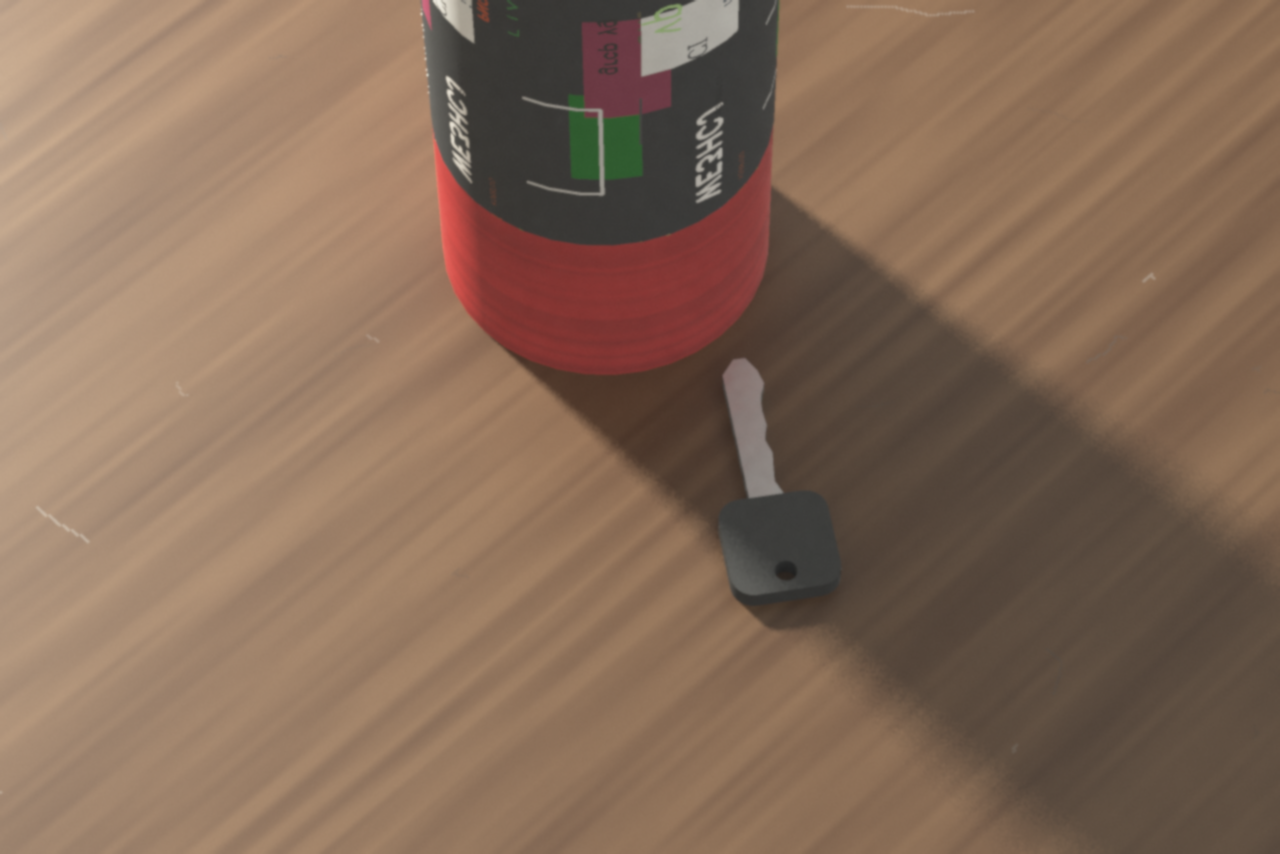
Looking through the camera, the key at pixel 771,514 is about 0.62 m away.
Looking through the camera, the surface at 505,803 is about 0.59 m away.
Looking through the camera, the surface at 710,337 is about 0.64 m away.
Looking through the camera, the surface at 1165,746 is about 0.60 m away.
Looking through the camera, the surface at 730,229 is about 0.62 m away.
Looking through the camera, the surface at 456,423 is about 0.63 m away.
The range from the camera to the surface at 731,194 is 0.61 m.
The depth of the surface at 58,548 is 0.62 m.
